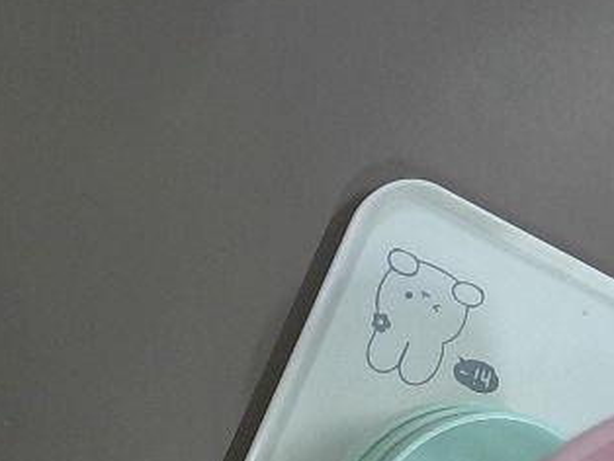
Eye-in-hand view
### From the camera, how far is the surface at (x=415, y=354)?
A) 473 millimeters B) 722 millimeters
A

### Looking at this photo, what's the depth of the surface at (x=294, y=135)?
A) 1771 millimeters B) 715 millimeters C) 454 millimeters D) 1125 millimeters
C

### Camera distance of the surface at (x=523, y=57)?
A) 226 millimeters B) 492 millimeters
B

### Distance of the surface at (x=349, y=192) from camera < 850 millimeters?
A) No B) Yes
B

